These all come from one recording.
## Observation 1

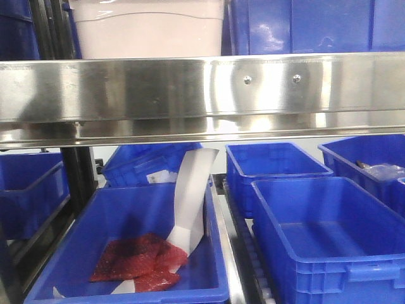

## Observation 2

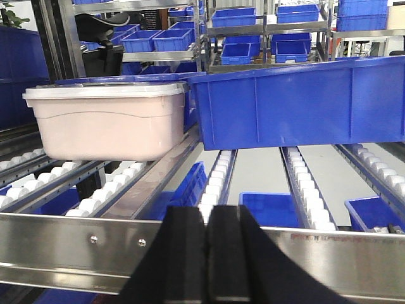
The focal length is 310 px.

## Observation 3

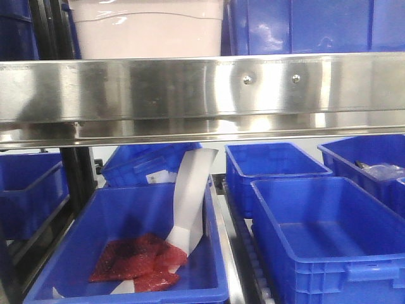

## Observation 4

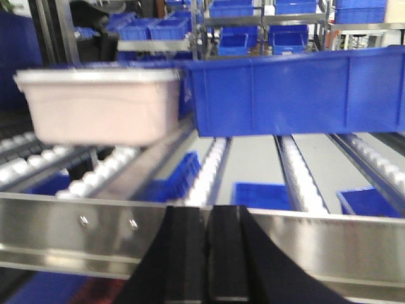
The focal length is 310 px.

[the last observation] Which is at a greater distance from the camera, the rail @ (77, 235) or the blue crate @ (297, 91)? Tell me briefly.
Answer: The blue crate is more distant.
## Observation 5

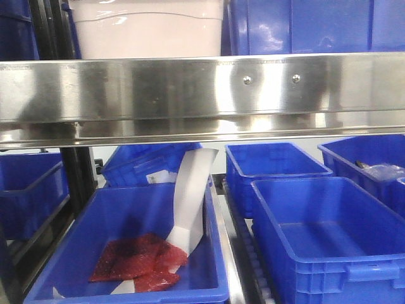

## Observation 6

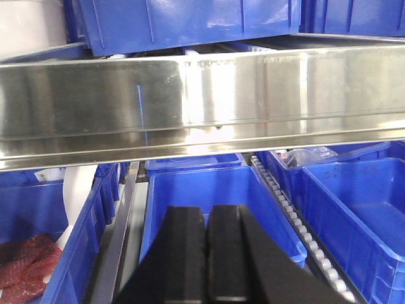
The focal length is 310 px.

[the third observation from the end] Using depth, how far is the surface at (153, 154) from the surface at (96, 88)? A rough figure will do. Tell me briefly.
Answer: 19 centimetres
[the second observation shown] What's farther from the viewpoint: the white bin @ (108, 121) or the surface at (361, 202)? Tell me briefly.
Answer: The surface at (361, 202) is farther.
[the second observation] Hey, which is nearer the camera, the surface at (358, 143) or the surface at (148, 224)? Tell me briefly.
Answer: The surface at (148, 224), I think.
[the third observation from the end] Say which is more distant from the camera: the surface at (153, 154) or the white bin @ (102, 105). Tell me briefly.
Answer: The more distant is the white bin @ (102, 105).
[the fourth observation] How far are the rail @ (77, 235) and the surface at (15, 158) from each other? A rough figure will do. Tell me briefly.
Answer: Estimated: 42 centimetres.
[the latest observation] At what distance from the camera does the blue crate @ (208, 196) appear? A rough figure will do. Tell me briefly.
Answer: 97 centimetres from the camera.
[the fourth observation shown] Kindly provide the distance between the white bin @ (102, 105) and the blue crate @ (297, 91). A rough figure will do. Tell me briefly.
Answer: It's about 39 centimetres.
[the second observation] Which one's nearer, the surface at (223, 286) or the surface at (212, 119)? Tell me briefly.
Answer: It's the surface at (223, 286).
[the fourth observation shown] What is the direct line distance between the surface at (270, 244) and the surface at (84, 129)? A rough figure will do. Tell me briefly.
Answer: Around 59 centimetres.
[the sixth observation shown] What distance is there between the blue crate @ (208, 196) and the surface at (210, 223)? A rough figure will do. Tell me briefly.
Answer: Estimated: 88 centimetres.
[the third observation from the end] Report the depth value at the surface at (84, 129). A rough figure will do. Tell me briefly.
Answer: It's 63 centimetres away.
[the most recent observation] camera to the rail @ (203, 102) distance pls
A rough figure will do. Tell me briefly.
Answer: Around 30 centimetres.
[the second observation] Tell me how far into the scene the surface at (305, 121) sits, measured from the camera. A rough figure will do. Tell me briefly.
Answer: About 66 centimetres from the camera.
